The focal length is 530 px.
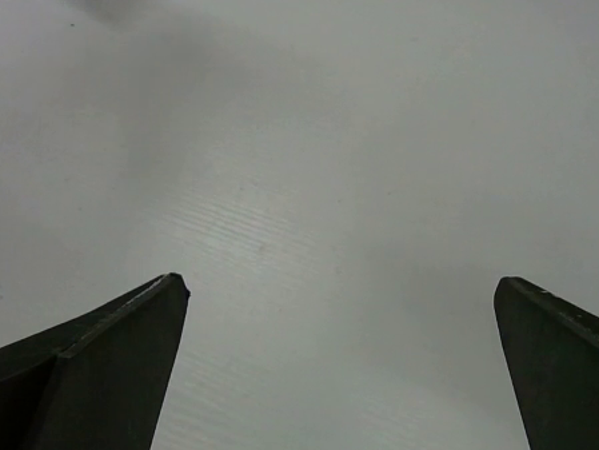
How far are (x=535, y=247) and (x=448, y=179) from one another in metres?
0.077

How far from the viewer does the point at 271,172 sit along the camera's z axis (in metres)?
0.378

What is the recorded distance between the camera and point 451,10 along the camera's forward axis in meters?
0.431

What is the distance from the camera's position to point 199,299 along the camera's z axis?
34.6 centimetres

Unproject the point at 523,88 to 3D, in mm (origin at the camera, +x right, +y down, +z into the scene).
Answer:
(179, -108, 404)

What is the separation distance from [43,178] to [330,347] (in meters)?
0.230

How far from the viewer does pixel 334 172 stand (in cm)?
37.8

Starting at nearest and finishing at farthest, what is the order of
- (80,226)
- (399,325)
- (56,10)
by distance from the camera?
1. (399,325)
2. (80,226)
3. (56,10)

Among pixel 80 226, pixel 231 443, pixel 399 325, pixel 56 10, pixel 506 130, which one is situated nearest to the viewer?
pixel 231 443

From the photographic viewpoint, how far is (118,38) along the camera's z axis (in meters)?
0.419

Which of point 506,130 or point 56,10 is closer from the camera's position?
point 506,130

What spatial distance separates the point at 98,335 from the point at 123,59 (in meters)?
0.356

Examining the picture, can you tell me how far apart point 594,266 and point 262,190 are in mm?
239

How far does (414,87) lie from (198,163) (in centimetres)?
17.5

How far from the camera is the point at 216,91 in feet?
1.318

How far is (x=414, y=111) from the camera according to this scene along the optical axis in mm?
396

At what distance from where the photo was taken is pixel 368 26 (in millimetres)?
424

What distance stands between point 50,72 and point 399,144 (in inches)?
10.62

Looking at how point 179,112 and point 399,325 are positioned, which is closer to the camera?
point 399,325

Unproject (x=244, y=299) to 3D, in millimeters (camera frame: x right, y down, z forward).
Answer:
(-35, 48, 346)

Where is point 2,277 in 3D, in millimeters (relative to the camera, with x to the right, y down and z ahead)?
(-192, 33, 352)

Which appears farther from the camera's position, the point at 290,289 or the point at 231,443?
the point at 290,289

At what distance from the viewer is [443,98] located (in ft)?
1.313
